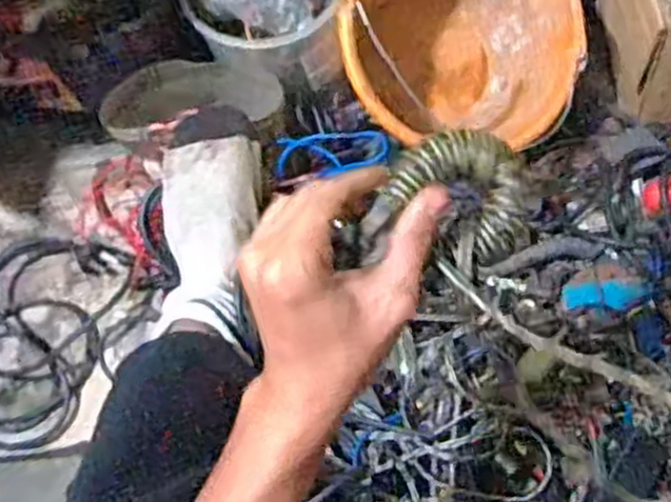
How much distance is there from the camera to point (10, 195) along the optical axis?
99.0cm

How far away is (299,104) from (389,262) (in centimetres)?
53.0

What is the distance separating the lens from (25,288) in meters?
0.929

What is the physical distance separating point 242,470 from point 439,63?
0.685 m

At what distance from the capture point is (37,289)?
0.925m

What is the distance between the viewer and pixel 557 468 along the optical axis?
685 mm

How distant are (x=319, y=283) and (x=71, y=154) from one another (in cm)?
68.9

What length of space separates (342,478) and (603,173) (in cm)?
43.9

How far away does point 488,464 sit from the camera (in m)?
0.687

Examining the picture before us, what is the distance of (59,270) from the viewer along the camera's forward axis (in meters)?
0.927

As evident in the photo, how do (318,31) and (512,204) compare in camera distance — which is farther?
(318,31)

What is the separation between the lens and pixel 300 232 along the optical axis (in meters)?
0.362

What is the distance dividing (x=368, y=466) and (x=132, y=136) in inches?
16.42

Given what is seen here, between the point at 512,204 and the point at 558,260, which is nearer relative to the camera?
the point at 512,204

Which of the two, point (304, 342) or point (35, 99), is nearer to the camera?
point (304, 342)

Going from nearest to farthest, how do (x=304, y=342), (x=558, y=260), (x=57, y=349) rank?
(x=304, y=342) < (x=558, y=260) < (x=57, y=349)

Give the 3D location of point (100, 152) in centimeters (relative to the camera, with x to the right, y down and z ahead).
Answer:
(-25.7, -10.9, 97.2)

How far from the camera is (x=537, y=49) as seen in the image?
875 mm

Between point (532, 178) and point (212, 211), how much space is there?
33.0 cm

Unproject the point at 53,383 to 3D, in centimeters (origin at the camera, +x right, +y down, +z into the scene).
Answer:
(-28.6, 14.1, 88.3)

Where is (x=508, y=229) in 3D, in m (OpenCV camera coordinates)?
(0.089, -0.010, 0.403)

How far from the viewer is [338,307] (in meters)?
0.373

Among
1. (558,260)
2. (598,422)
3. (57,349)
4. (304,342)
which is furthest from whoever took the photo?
(57,349)
